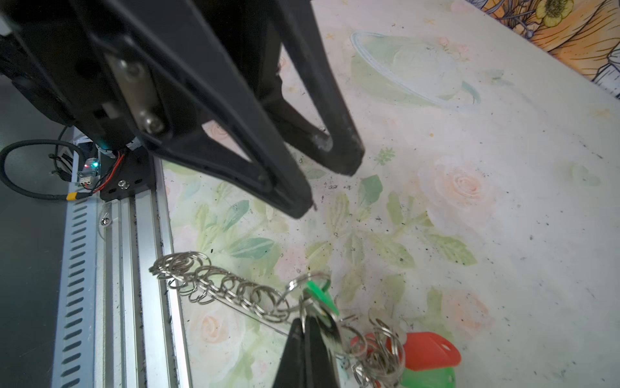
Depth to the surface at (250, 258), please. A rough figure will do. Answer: 26 cm
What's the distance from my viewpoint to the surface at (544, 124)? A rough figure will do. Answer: 33 cm
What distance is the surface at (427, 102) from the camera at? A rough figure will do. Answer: 36 cm
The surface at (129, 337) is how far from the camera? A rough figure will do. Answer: 23 cm
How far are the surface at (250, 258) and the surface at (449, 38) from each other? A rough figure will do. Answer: 55 cm
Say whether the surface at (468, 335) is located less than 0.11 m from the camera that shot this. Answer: No
